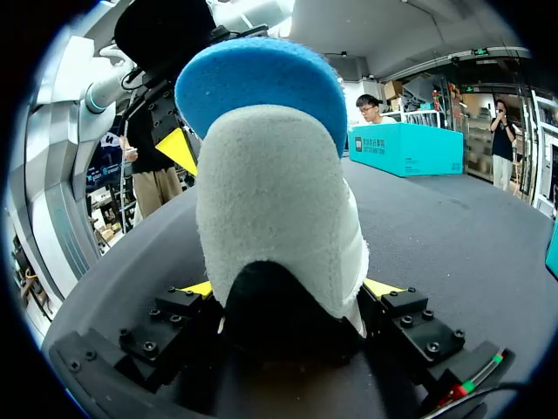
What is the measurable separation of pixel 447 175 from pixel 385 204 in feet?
1.217

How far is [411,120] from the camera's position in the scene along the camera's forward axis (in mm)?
2894

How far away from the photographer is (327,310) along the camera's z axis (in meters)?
0.063

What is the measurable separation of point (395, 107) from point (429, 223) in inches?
196.05

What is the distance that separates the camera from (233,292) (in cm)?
6.0

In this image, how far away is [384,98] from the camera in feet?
12.855

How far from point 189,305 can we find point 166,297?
14 millimetres

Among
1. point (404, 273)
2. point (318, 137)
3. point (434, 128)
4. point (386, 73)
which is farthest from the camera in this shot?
point (386, 73)

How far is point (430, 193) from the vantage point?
0.282 meters

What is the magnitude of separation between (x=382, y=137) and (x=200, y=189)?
0.526 meters

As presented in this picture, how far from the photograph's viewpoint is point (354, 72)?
372.1cm

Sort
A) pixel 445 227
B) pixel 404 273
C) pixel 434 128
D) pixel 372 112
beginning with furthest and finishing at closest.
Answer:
pixel 372 112
pixel 434 128
pixel 445 227
pixel 404 273

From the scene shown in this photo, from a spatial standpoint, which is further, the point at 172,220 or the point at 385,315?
the point at 172,220

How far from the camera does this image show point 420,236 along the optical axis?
16.9cm

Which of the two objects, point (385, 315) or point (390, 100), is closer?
point (385, 315)

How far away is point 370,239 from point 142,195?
1.237 meters

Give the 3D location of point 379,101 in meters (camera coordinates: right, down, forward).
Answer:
(2.459, -3.203, 4.048)

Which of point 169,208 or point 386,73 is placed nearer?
point 169,208

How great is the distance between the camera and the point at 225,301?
2.62 inches

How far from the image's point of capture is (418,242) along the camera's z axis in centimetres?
16.1

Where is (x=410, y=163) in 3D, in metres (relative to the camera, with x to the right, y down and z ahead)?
(0.299, -0.130, 0.385)

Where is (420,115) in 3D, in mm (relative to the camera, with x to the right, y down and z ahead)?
(2510, -1947, 2556)

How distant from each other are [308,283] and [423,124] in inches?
157.67
